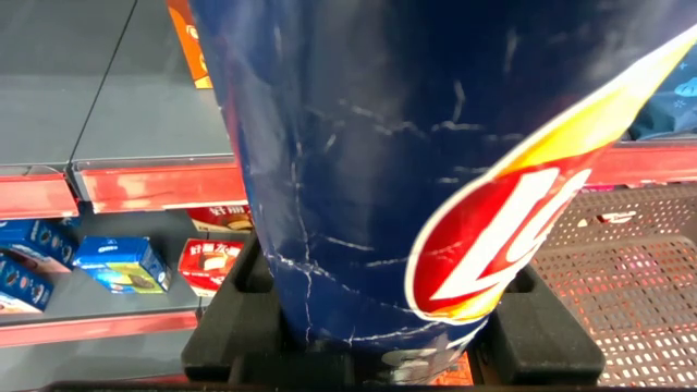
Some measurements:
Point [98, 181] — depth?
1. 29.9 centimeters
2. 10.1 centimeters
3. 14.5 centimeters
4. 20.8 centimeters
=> 1. 29.9 centimeters
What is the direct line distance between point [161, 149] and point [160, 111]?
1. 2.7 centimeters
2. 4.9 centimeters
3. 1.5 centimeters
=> 2. 4.9 centimeters
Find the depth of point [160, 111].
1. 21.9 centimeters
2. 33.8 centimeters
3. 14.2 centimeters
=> 2. 33.8 centimeters
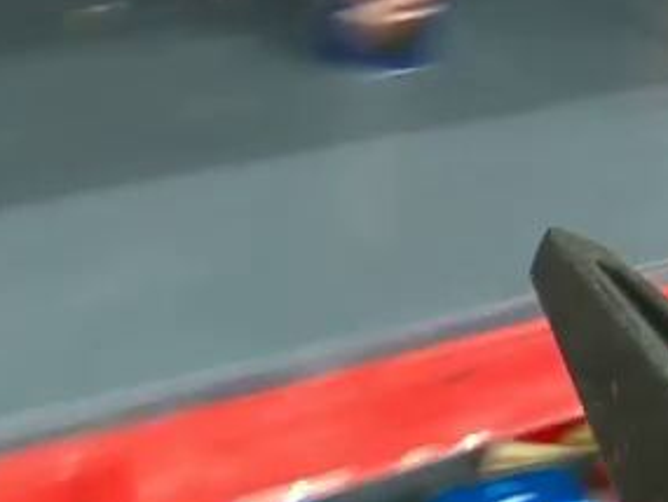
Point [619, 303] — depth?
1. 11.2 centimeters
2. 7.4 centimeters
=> 1. 11.2 centimeters
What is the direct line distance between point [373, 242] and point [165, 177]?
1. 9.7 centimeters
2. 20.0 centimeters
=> 1. 9.7 centimeters
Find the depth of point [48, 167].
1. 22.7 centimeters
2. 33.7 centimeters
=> 2. 33.7 centimeters
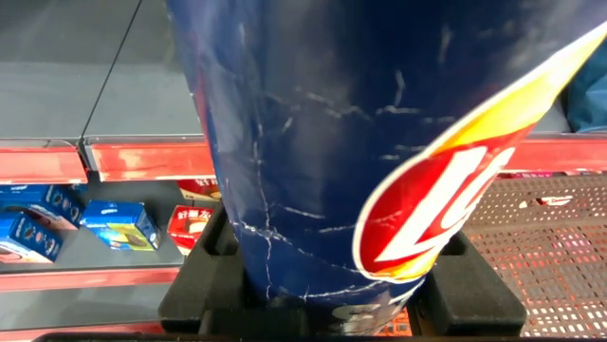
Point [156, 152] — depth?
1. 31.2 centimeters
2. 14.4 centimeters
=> 1. 31.2 centimeters
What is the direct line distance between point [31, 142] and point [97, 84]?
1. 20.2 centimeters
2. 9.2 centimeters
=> 2. 9.2 centimeters
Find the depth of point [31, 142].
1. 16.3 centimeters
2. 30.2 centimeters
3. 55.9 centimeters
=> 2. 30.2 centimeters
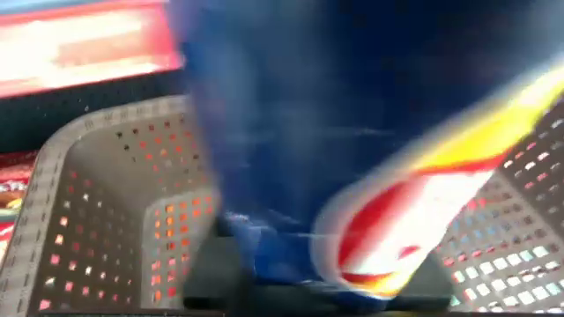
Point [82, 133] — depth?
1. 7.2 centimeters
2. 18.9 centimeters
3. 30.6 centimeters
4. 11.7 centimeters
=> 2. 18.9 centimeters
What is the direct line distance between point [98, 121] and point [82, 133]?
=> 1.3 centimeters
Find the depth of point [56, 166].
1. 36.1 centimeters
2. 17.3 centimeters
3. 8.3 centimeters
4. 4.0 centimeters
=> 2. 17.3 centimeters
